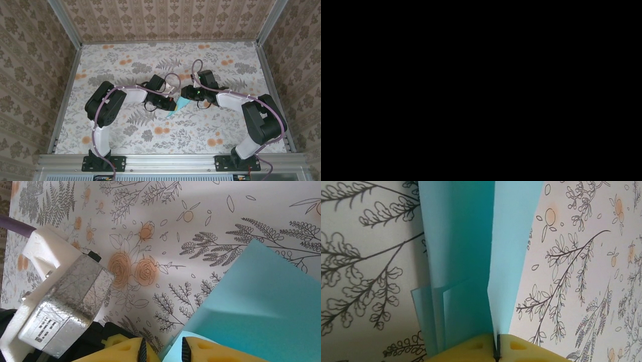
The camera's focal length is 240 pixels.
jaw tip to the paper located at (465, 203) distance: 56mm
